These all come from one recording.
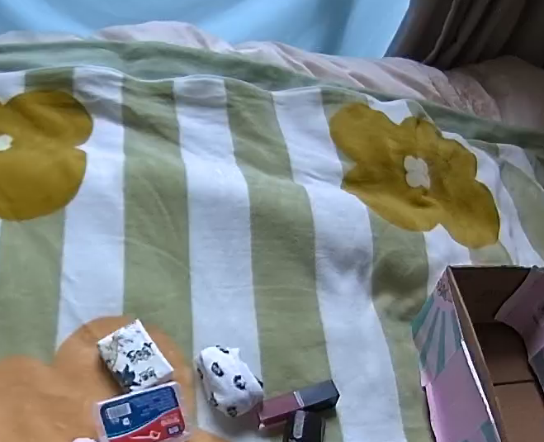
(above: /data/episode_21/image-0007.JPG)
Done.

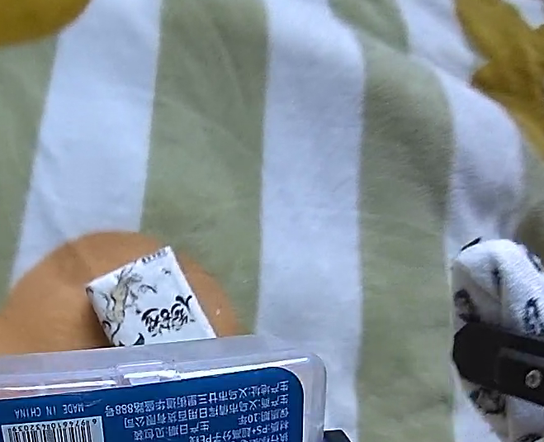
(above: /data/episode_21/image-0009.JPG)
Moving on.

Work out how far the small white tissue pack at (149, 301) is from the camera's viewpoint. Approximately 23.7 cm.
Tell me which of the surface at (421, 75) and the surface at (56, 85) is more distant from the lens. It's the surface at (421, 75).
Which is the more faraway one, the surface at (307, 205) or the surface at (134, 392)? The surface at (307, 205) is the more distant one.
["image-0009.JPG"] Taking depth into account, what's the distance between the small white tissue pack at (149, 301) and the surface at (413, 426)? approx 17.3 cm
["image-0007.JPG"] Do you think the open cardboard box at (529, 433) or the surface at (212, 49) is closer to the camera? It's the open cardboard box at (529, 433).
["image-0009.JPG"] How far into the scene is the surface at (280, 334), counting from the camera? Its depth is about 27.2 cm.
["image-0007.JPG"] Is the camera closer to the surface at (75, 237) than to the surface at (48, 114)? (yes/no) Yes
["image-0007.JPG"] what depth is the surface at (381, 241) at I'd estimate 61.0 cm.
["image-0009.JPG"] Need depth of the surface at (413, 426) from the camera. I'd say 28.2 cm.
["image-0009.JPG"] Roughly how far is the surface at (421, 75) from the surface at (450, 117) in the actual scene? That's roughly 3.8 cm.
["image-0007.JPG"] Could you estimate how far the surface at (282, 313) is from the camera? Estimated at 53.6 cm.
